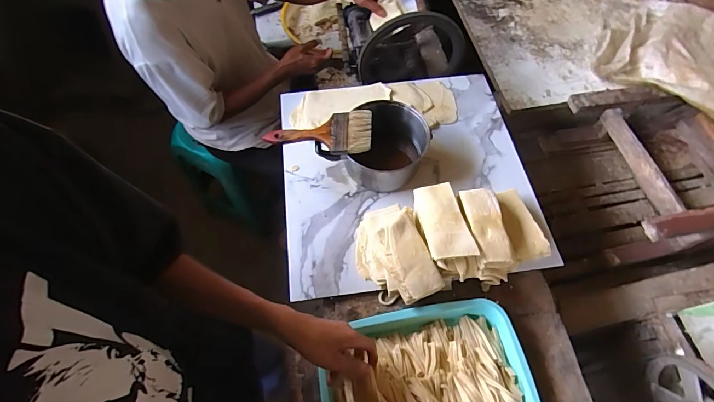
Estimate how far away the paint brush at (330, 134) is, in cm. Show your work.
Edges: (263, 140), (371, 129)
Physical size parallel to the image plane ~ 20.1 cm
Size in the image = sqrt((371 - 263)**2 + (140 - 129)**2) = 109 px
Focal length ~ 370 px
Distance from the camera = focal length * physical size / size in the image = 370 * 20.1 / 109 = 68.2 cm
